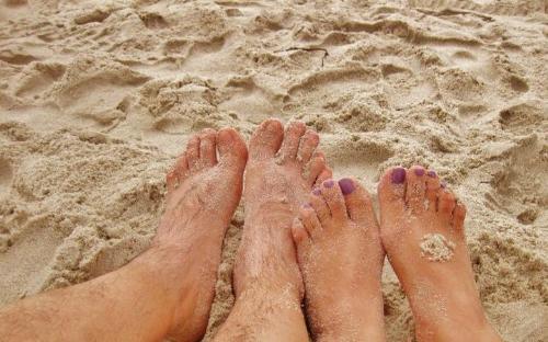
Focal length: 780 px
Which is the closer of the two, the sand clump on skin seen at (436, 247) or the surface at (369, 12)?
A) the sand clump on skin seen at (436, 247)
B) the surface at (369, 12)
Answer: A)
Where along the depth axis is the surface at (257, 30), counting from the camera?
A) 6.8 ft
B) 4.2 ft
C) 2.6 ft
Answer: B)
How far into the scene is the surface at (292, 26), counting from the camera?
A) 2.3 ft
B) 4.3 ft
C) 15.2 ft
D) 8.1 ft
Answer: B)
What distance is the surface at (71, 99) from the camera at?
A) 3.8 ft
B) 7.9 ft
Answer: A)
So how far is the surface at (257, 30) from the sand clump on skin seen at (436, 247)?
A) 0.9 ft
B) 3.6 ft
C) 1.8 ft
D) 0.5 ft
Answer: C)
